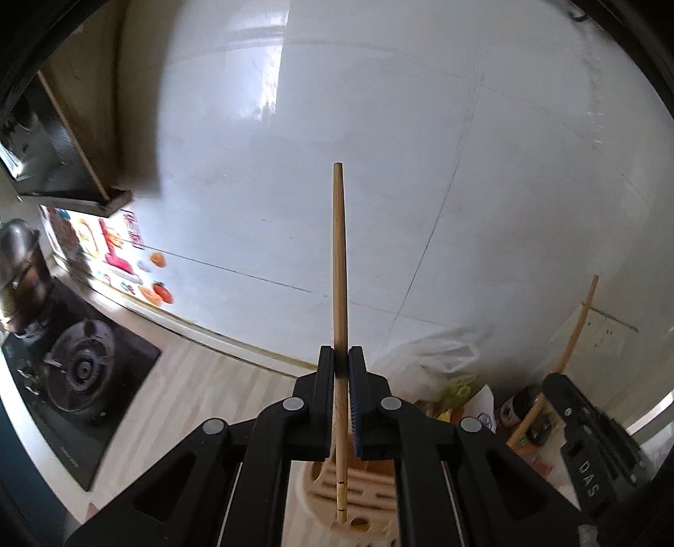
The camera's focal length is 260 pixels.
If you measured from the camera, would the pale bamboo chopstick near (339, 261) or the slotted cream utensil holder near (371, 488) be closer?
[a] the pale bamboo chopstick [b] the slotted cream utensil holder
a
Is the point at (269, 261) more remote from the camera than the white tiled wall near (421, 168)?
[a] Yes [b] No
a
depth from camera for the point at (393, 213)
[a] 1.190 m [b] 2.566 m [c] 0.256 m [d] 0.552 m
c
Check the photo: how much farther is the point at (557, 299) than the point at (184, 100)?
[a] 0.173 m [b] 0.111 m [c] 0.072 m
c
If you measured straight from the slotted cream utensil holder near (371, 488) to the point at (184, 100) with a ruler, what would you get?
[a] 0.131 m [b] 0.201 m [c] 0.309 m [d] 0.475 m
d
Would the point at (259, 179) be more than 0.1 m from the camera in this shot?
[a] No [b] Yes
b
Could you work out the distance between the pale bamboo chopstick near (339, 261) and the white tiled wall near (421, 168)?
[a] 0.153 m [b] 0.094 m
a
